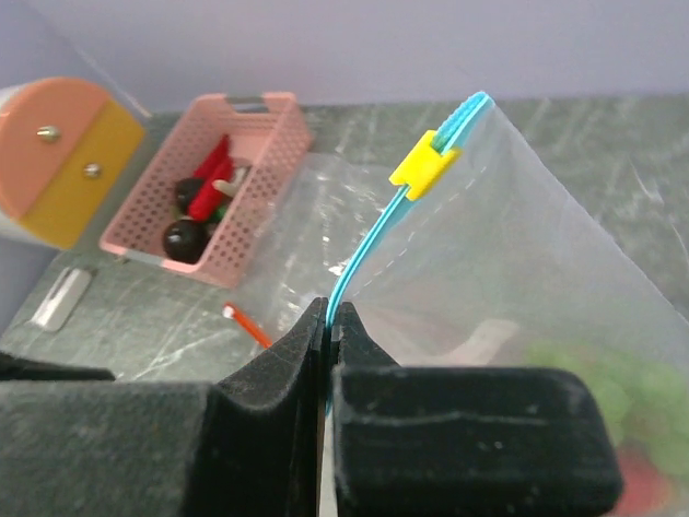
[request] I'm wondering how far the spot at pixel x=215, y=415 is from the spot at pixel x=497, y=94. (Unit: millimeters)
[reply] around 621 mm
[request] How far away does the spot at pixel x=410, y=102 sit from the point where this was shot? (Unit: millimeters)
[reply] around 631 mm
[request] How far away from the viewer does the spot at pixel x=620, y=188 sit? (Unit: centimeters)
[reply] around 45.1 cm
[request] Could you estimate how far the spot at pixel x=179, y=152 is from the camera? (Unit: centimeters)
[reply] around 69.0 cm
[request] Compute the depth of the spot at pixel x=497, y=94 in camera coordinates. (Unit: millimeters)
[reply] around 569 mm
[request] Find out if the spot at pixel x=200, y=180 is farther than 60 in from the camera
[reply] no
